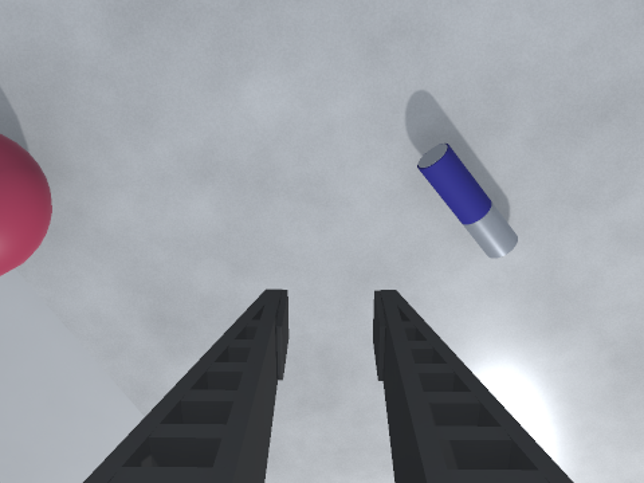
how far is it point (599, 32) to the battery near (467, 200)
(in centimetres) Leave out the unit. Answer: 7.2
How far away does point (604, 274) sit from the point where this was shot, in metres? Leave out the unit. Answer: 0.253
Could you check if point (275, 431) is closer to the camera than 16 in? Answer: Yes.
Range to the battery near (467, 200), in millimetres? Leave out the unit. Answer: 223
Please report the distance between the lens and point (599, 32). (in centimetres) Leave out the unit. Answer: 20.5
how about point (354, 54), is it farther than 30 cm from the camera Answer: No.
